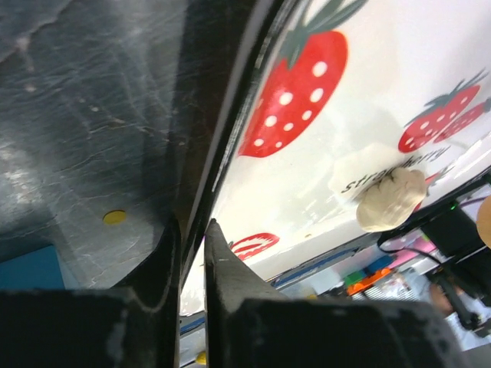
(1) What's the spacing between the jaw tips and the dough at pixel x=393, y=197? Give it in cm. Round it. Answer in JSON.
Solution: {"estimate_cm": 16}
